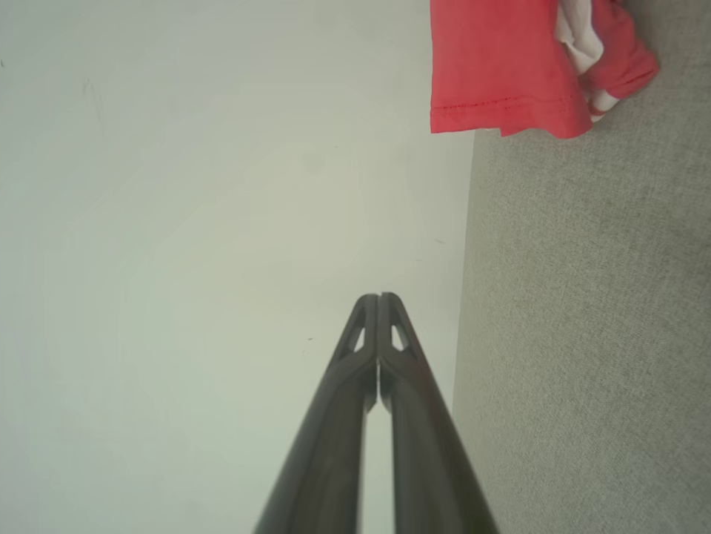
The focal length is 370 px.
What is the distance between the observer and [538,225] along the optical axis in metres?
0.27

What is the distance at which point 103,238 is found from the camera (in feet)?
1.91

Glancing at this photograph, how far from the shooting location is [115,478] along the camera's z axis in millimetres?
708

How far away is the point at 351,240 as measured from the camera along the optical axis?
1.932 feet

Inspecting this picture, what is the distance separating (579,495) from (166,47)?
25.42 inches

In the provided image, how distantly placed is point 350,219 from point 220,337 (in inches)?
11.72

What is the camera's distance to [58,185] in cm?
54.8

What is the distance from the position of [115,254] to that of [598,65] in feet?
2.11

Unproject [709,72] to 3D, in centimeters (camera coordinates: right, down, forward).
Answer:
(13.5, -7.5, 12.7)

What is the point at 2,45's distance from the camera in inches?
18.94

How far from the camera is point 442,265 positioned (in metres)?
0.59

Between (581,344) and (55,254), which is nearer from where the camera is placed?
(581,344)

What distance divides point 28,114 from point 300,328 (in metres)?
0.46

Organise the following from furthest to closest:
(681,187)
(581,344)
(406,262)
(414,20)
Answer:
1. (406,262)
2. (414,20)
3. (581,344)
4. (681,187)

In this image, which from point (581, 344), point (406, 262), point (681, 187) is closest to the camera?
point (681, 187)

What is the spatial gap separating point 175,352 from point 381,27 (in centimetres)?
58.6

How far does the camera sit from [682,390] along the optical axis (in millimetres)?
136

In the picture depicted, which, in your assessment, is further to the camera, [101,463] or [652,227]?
[101,463]

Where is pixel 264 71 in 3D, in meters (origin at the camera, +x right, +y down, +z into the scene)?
(-0.121, -0.261, 0.521)

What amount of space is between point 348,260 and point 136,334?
37.2 centimetres

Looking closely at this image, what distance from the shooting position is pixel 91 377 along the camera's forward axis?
64.5cm

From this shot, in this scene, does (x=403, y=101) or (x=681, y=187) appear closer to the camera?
(x=681, y=187)

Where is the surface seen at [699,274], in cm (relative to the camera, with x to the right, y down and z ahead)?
(13.7, 0.2, 13.0)
